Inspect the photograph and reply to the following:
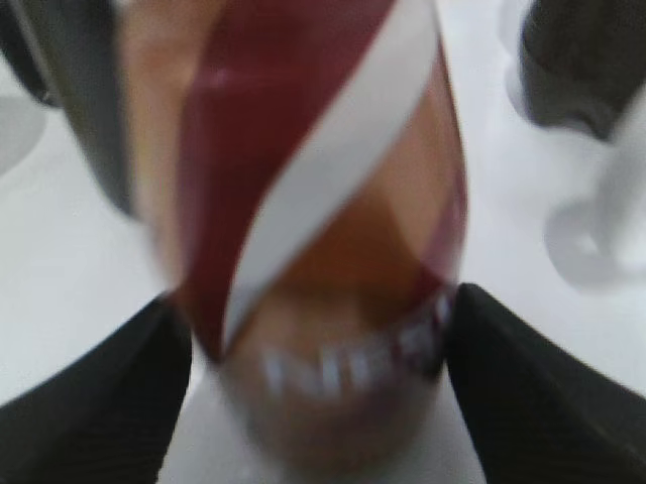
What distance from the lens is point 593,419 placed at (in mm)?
67

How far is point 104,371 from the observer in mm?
83

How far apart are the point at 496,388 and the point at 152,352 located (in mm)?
66

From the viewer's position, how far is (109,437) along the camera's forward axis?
0.08 meters

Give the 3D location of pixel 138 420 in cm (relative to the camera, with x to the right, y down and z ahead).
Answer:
(-3.4, 3.6, 9.2)

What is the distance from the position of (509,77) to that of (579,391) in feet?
0.50

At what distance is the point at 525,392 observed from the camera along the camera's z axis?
0.268 ft

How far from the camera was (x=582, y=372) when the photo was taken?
0.267ft

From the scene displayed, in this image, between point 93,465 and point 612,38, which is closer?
point 93,465

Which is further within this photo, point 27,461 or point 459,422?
point 459,422

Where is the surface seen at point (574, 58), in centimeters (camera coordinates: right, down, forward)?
(8.1, -5.4, 16.3)

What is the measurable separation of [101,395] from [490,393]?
69mm

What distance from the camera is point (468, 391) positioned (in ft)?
0.35

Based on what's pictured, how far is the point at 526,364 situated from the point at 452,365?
34mm

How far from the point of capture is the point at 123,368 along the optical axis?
85mm

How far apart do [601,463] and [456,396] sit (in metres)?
0.06

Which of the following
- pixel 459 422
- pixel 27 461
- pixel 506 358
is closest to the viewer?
pixel 27 461

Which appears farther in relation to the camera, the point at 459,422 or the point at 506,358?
the point at 459,422

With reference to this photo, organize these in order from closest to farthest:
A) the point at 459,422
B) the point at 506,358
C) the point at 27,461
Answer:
the point at 27,461 < the point at 506,358 < the point at 459,422

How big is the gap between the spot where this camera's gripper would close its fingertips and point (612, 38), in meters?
0.12

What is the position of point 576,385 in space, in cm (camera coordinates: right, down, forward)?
(3.9, 2.5, 7.7)

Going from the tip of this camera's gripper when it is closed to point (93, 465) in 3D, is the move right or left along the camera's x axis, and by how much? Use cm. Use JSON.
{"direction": "left", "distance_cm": 3.3}

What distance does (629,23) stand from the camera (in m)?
0.14

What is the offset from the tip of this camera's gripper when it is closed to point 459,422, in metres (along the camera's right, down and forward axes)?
(0.034, 0.023, 0.001)

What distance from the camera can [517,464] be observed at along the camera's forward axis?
0.280 ft
